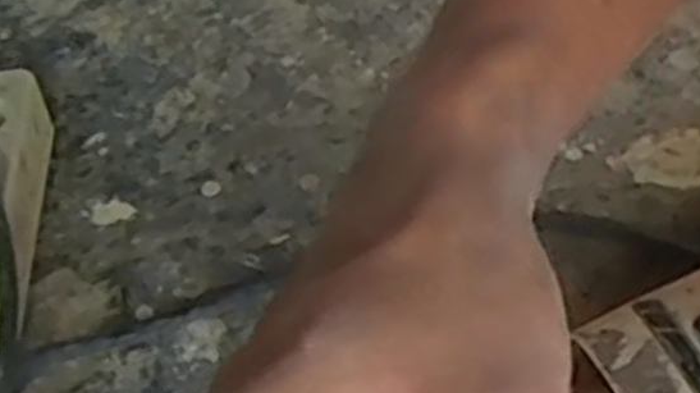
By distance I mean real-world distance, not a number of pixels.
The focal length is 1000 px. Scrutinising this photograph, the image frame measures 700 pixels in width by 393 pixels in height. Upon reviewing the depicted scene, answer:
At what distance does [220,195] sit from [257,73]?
0.100m

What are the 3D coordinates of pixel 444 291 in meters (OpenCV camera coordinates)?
(0.018, 0.018, 0.192)

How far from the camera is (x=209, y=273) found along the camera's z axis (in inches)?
17.45

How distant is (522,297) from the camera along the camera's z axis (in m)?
0.195

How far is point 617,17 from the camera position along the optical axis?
0.263 m

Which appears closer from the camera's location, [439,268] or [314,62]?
[439,268]

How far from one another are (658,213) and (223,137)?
0.711ft

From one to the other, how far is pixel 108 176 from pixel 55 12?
0.154m

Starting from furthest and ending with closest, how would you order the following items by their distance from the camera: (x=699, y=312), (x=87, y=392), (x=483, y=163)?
(x=87, y=392)
(x=699, y=312)
(x=483, y=163)

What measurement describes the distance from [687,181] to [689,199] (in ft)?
0.036

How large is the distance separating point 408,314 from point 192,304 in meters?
0.256

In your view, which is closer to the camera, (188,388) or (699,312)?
(699,312)

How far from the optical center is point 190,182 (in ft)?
1.607

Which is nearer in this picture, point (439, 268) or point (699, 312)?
point (439, 268)

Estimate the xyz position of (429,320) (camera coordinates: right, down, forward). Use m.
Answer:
(0.015, 0.023, 0.188)

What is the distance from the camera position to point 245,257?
1.478ft

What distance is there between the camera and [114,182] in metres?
0.495

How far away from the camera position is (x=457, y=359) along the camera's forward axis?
0.184 meters

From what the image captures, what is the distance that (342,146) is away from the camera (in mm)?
508

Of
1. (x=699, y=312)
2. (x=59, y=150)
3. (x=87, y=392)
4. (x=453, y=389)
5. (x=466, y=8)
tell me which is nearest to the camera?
(x=453, y=389)

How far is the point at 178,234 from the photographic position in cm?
46.2

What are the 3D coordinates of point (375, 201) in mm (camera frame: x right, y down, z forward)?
(5, 1, 210)

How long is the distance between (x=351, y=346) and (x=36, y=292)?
29.4 cm
